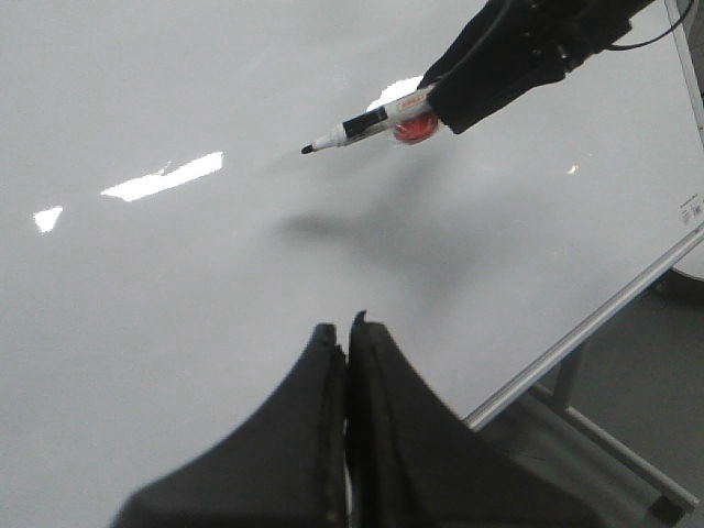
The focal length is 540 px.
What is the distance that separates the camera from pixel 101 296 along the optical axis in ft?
1.084

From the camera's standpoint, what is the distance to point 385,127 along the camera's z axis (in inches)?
13.03

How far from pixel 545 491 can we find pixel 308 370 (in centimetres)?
4.9

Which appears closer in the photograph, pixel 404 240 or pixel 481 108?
pixel 481 108

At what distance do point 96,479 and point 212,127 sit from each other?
9.13 inches

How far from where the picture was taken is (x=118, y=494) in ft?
1.093

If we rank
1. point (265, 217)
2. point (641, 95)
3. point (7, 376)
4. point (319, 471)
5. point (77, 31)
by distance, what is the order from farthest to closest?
1. point (641, 95)
2. point (265, 217)
3. point (77, 31)
4. point (7, 376)
5. point (319, 471)

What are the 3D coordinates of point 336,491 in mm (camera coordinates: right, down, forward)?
(-2, 28, 61)

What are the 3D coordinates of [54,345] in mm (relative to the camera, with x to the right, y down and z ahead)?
(-174, 62, 316)

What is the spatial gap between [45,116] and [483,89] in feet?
0.833

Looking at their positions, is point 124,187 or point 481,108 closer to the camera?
point 481,108

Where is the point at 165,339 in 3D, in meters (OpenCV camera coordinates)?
(-0.121, 0.064, 0.349)

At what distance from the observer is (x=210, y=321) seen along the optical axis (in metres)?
0.364

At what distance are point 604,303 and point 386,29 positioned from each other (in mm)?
365

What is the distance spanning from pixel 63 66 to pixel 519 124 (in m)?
0.384

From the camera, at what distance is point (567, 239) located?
54.7 centimetres

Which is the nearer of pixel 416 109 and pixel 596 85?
pixel 416 109

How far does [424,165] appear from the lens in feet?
1.503

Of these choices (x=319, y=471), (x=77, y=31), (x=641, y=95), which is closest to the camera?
(x=319, y=471)

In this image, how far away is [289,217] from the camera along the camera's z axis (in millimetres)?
396

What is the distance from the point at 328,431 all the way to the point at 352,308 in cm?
34.7

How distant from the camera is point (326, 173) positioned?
411 millimetres

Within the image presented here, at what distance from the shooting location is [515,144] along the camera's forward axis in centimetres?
51.3
